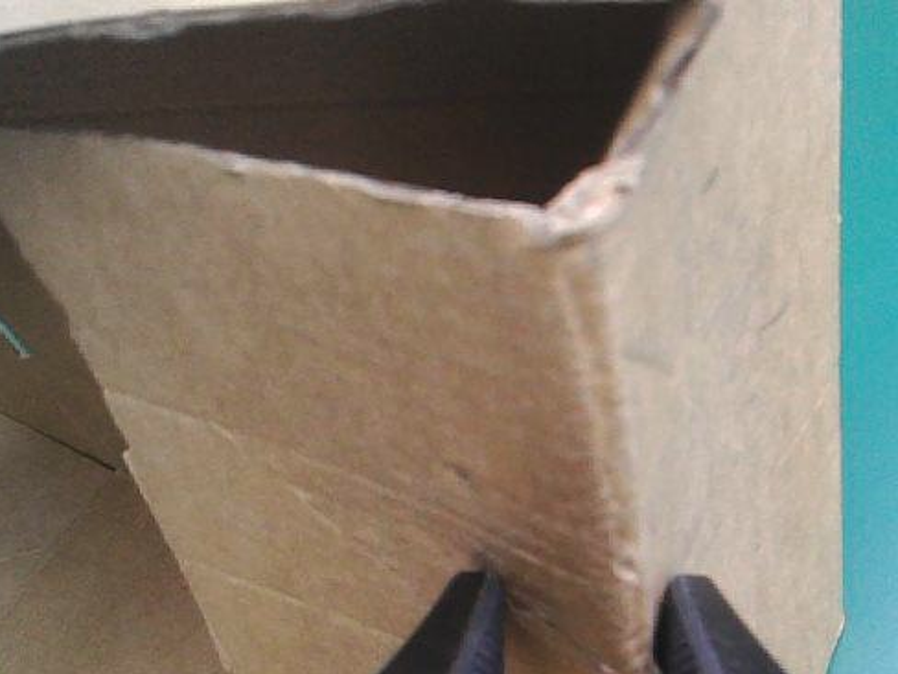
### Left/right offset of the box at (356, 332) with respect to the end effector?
left 1.0 in

